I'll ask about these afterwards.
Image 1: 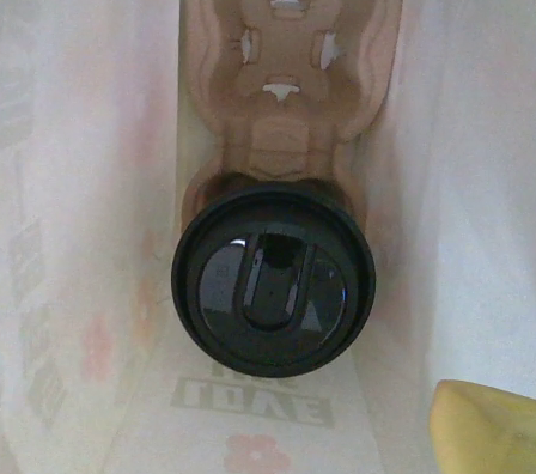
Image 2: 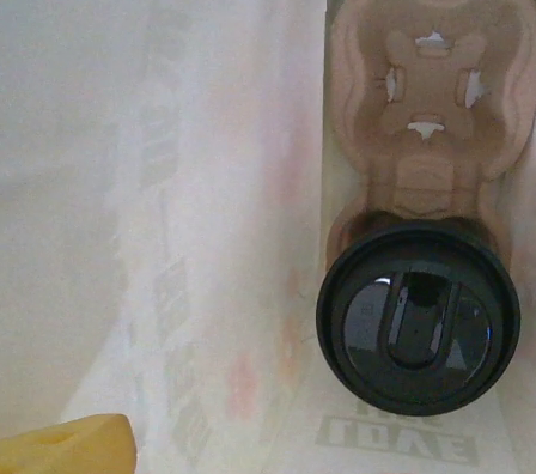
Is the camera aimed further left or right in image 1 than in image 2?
Right

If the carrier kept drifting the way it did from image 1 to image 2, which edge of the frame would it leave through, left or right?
Right

